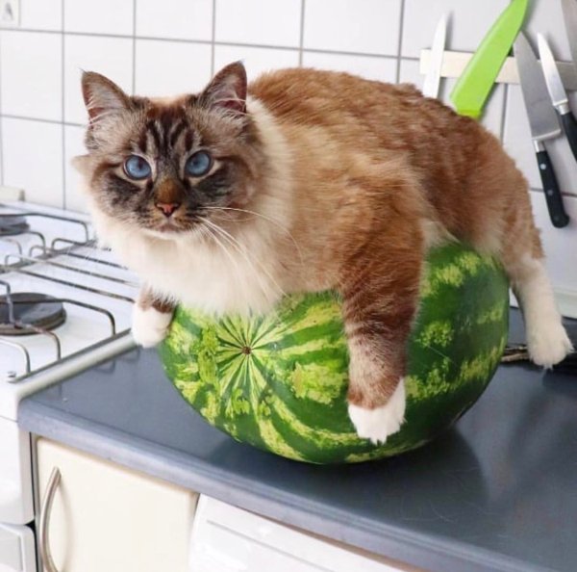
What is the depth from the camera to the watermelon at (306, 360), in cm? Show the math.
Opposite edges: (163, 369), (508, 287)
Real size across the view ≈ 37.8 cm
Apparent size = √((508 − 163)² + (369 − 287)²) = 355 px
Focal length ≈ 860 px
Distance from the camera = focal length × real size / apparent size = 860 × 37.8 / 355 = 91.6 cm
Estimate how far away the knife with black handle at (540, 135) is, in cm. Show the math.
Opposite edges: (522, 31), (564, 227)
Real size across the view ≈ 32.0 cm
Apparent size = √((564 − 522)² + (227 − 31)²) = 200 px
Distance from the camera = focal length × real size / apparent size = 860 × 32.0 / 200 = 137.6 cm
